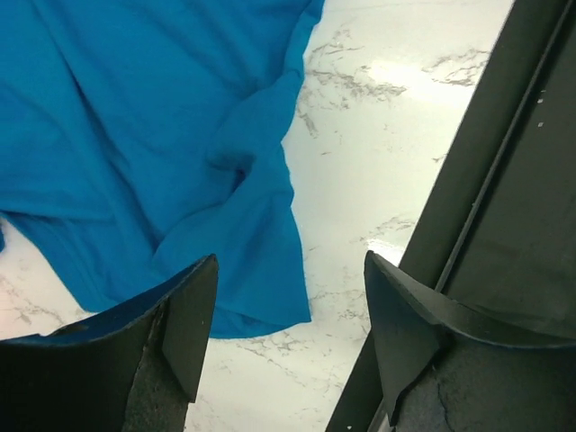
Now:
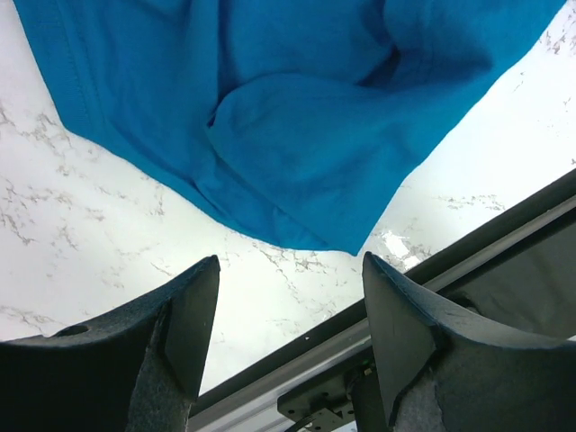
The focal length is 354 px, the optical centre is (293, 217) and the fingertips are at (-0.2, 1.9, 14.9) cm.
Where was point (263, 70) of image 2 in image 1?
[174, 222]
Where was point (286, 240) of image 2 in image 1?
[249, 330]
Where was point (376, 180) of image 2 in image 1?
[274, 253]
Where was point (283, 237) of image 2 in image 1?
[244, 328]
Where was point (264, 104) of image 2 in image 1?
[181, 242]
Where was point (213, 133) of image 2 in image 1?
[155, 273]
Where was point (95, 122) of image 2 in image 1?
[96, 299]
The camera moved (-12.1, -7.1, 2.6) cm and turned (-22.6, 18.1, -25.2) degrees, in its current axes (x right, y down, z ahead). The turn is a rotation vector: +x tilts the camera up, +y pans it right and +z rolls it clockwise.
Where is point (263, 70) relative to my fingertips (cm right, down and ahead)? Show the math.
Match in image 1: (174, 222)
Lens distortion: small
Without the rotation = (174, 222) rotated by (22.6, -18.1, 25.2) degrees = (56, -35)
Shift in x = 56 - 263 = -207 px
Pixels from centre = 56 - 293 = -237 px
Depth = (focal length × move right - pixels from centre × move ahead) / shift = (354 × (-12.1) - (-237) × 2.6) / (-207) = (-4283.4 - (-616.2)) / (-207) = -3667.2 / (-207) = 17.7 cm
Right of the camera = (x - centre x) × depth / focal length = (263 - 293) × 17.7 / 354 = -1.5 cm
Down from the camera = (y - centre y) × depth / focal length = (70 - 217) × 17.7 / 354 = -7.4 cm
From the fingertips = (right, down, depth) - fingertips = (-1.5, -7.4, 17.7) - (-0.2, 1.9, 14.9) = (-1.3, -9.3, 2.8) cm
Between the fingers? no
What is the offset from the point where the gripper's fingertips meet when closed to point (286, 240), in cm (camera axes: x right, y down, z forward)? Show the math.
Match in image 1: (249, 330)
Lens distortion: small
Without the rotation = (249, 330) rotated by (22.6, -18.1, 25.2) degrees = (115, 137)
Shift in x = 115 - 286 = -171 px
Pixels from centre = 115 - 293 = -178 px
Depth = (focal length × move right - pixels from centre × move ahead) / shift = (354 × (-12.1) - (-178) × 2.6) / (-171) = (-4283.4 - (-462.8)) / (-171) = -3820.6 / (-171) = 22.3 cm
Right of the camera = (x - centre x) × depth / focal length = (286 - 293) × 22.3 / 354 = -0.4 cm
Down from the camera = (y - centre y) × depth / focal length = (240 - 217) × 22.3 / 354 = 1.4 cm
From the fingertips = (right, down, depth) - fingertips = (-0.4, 1.4, 22.3) - (-0.2, 1.9, 14.9) = (-0.2, -0.5, 7.4) cm
Between the fingers? no
